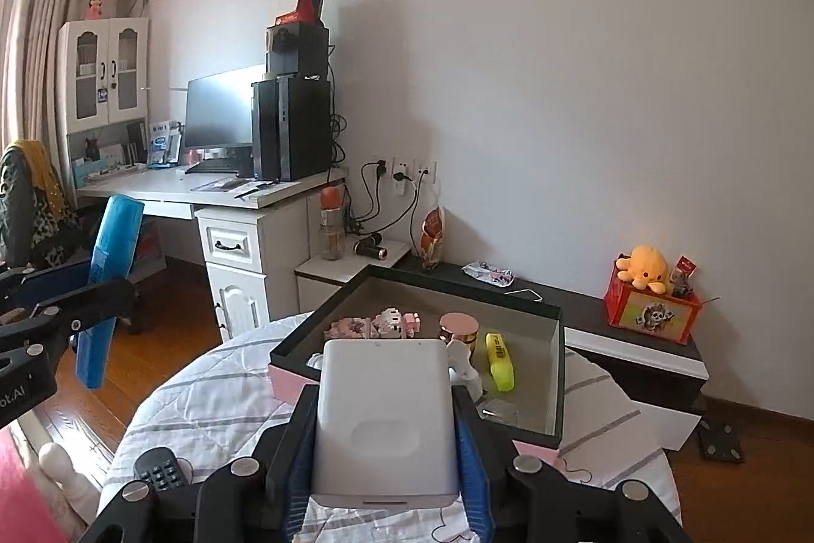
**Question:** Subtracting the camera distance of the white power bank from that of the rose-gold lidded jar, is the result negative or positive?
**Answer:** positive

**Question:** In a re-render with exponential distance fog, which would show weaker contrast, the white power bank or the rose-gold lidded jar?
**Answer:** the rose-gold lidded jar

